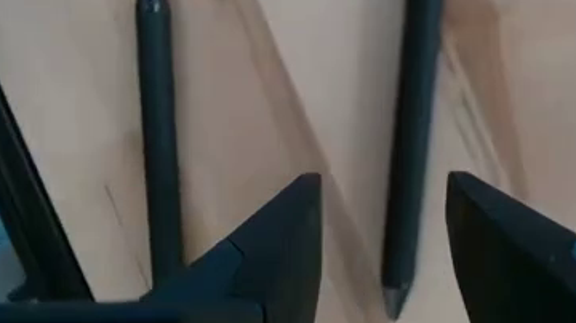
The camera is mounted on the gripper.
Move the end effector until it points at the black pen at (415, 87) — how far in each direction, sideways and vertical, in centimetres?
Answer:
Right: 0.8cm, up: 1.4cm.
